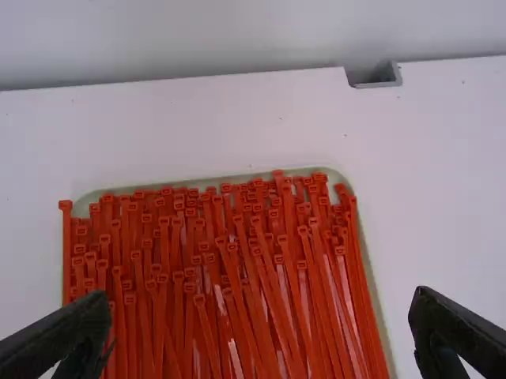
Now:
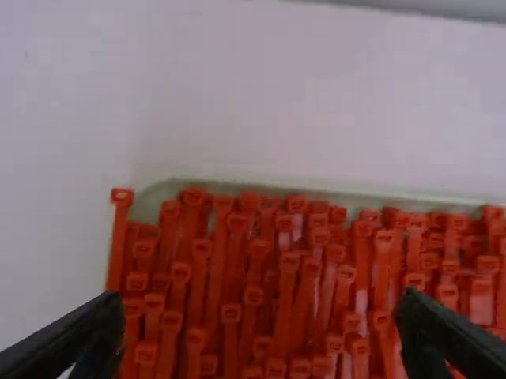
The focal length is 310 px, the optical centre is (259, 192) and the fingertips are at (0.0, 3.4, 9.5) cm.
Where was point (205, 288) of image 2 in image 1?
[120, 246]
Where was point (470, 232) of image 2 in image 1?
[270, 187]
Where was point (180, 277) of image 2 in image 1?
[105, 242]
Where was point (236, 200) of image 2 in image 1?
[132, 196]
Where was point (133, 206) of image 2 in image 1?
[73, 209]
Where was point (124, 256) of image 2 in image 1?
[71, 236]
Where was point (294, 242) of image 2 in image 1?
[168, 212]
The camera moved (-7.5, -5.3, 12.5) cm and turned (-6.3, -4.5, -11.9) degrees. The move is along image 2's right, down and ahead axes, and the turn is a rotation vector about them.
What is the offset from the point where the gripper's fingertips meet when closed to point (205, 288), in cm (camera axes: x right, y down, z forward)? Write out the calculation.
In image 1: (120, 246)
Lens distortion: small
With the camera's turn undone = (120, 246) rotated by (6.3, 4.5, 11.9) degrees = (145, 184)
Parallax in y = 184 - 288 = -104 px
Pixels from centre = 184 - 192 = -8 px
Depth = (focal length * move down - pixels from centre * move ahead) / parallax = (310 * (-5.3) - (-8) * 12.5) / (-104) = (-1643 - (-100)) / (-104) = -1543 / (-104) = 14.8 cm
Right of the camera = (x - centre x) * depth / focal length = (205 - 259) * 14.8 / 310 = -2.6 cm
Down from the camera = (y - centre y) * depth / focal length = (288 - 192) * 14.8 / 310 = 4.6 cm
From the fingertips = (right, down, depth) - fingertips = (-2.6, 4.6, 14.8) - (0.0, 3.4, 9.5) = (-2.6, 1.2, 5.3) cm
Is that point where the fingertips would close? no
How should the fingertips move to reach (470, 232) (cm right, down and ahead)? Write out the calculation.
In image 1: (270, 187)
Lens distortion: small
With the camera's turn undone = (270, 187) rotated by (6.3, 4.5, 11.9) degrees = (299, 158)
Parallax in x = 299 - 470 = -171 px
Pixels from centre = 299 - 259 = 40 px
Depth = (focal length * move right - pixels from centre * move ahead) / parallax = (310 * (-7.5) - 40 * 12.5) / (-171) = (-2325 - 500) / (-171) = -2825 / (-171) = 16.5 cm
Right of the camera ≈ 11.4 cm
Down from the camera ≈ 2.2 cm
From the fingertips = (right, down, depth) - fingertips = (11.4, 2.2, 16.5) - (0.0, 3.4, 9.5) = (11.4, -1.2, 7.0) cm
Is that point where the fingertips would close? no
